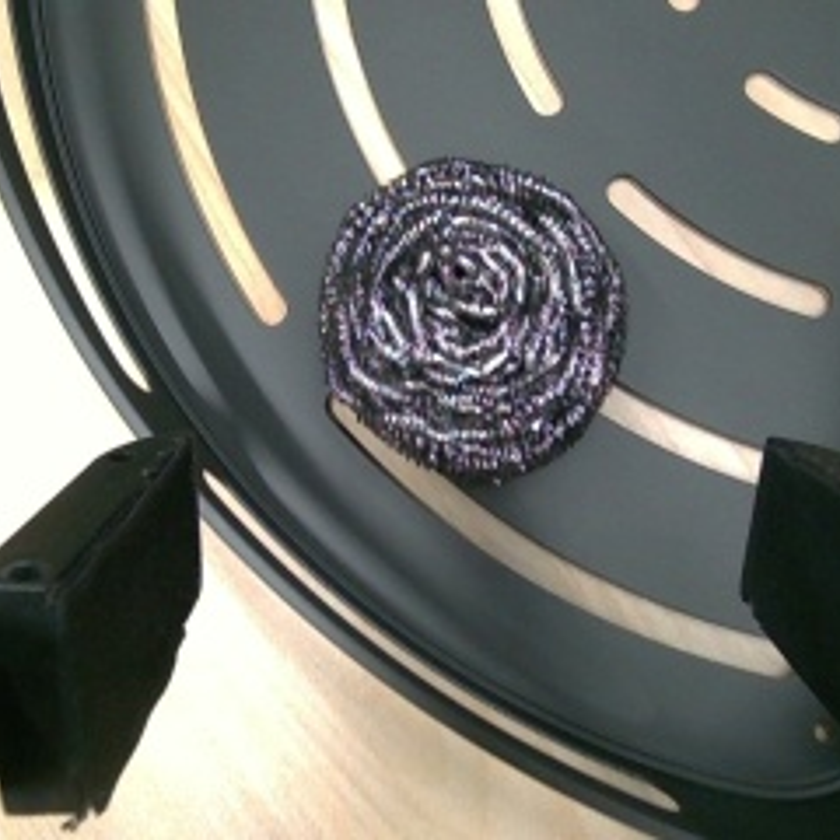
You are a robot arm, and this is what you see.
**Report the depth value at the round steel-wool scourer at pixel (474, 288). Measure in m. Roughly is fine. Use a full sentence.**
The round steel-wool scourer at pixel (474, 288) appears at a camera distance of 0.14 m.

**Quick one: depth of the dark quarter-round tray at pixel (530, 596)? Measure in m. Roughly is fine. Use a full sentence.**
The camera's distance to the dark quarter-round tray at pixel (530, 596) comes out to 0.17 m.

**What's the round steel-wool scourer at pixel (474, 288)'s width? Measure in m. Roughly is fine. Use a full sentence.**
The span of the round steel-wool scourer at pixel (474, 288) from edge to edge is 0.06 m.

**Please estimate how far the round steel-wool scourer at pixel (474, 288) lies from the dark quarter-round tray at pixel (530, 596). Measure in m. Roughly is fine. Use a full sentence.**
The real-world distance between the round steel-wool scourer at pixel (474, 288) and the dark quarter-round tray at pixel (530, 596) is approximately 0.07 m.

